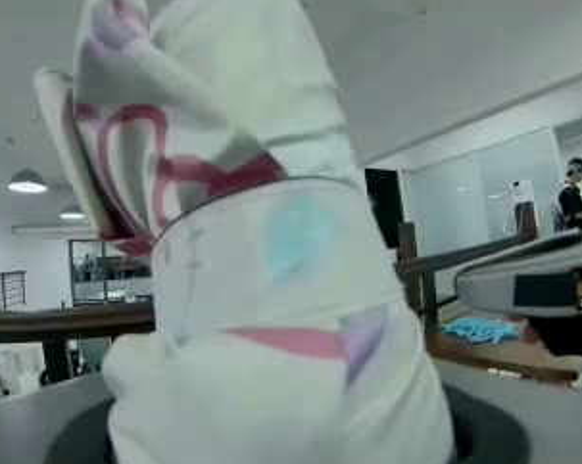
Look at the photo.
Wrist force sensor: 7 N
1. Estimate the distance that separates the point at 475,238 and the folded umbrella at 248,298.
From the point at 475,238 to the folded umbrella at 248,298 it is 5.20 m.
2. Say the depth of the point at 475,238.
The camera's distance to the point at 475,238 comes out to 4.30 m.
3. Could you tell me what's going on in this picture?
A bundled pale fabric item with pink and purple patterns and a strap around it fills the middle of the view. Behind it is an indoor room with a white ceiling, wooden furniture rails and glass panels. Something bright blue and crumpled lies on a wooden surface to the right.
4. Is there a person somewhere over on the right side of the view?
Yes, someone in dark clothing is partly visible at the right edge.
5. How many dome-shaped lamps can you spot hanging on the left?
There are two dome-shaped lamps hanging on the left.
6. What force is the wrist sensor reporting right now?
It reads 7 N.
